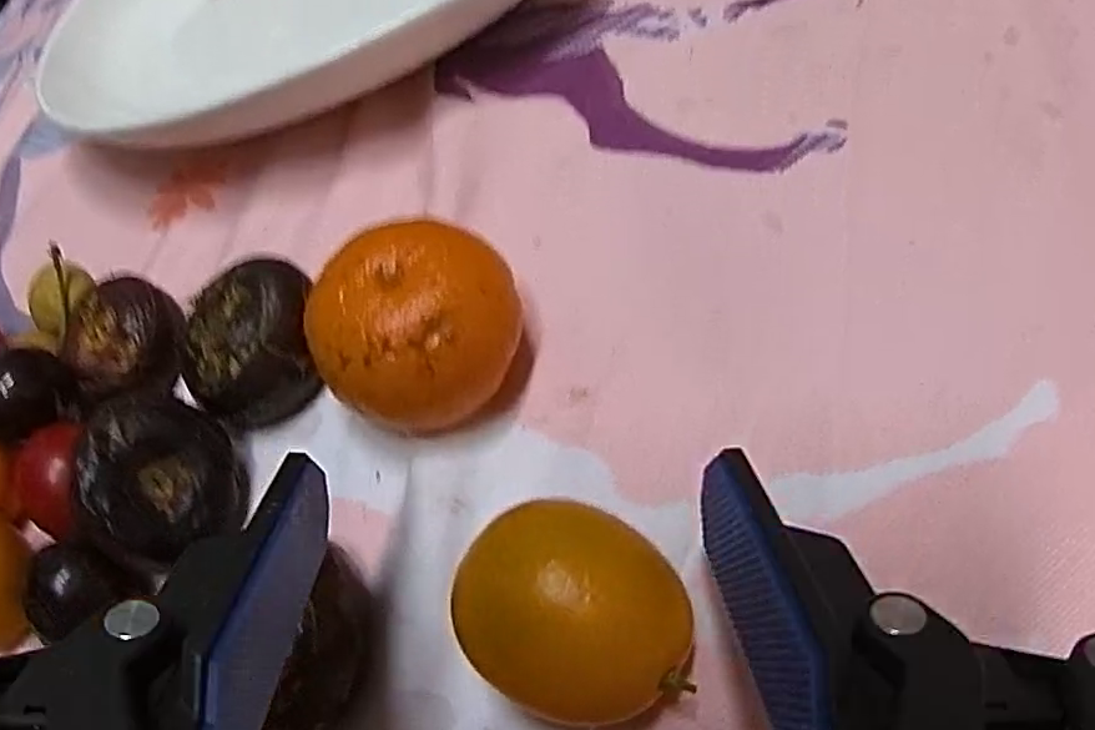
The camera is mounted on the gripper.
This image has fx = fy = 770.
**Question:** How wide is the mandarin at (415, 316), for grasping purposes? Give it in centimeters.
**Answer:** That'd be about 4.2 cm.

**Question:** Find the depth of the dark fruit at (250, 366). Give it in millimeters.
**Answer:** Depth: 165 mm.

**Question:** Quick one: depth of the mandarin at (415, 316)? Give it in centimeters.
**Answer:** 14.5 cm or so.

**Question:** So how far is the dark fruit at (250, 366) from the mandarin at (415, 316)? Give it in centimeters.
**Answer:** It's about 4.8 cm.

